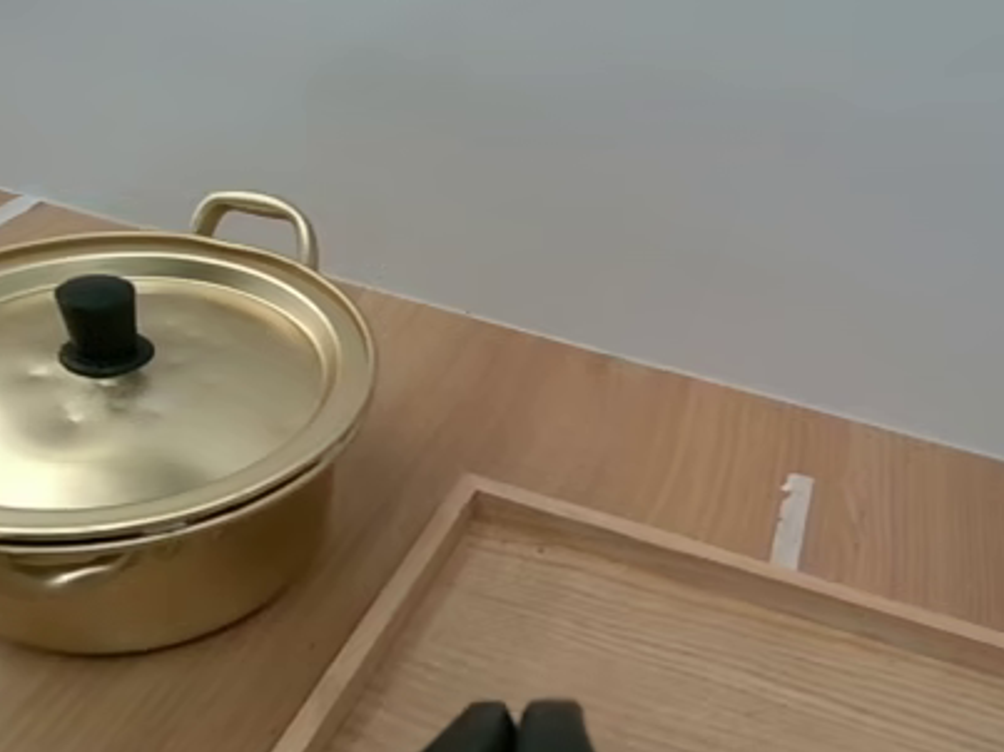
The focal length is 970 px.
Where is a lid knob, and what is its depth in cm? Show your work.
Location: (95, 305)
Edge pixels: (100, 274), (109, 378)
Span in pixels = √((109 − 100)² + (378 − 274)²) = 104 px
Real span ≈ 3.3 cm
Depth = focal length × real span ÷ span in pixels = 970 × 3.3 ÷ 104 = 30.8 cm
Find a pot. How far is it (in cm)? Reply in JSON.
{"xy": [95, 429], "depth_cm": 28.9}
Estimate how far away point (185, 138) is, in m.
0.49
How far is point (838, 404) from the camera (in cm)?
48.9
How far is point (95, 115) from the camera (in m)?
0.50
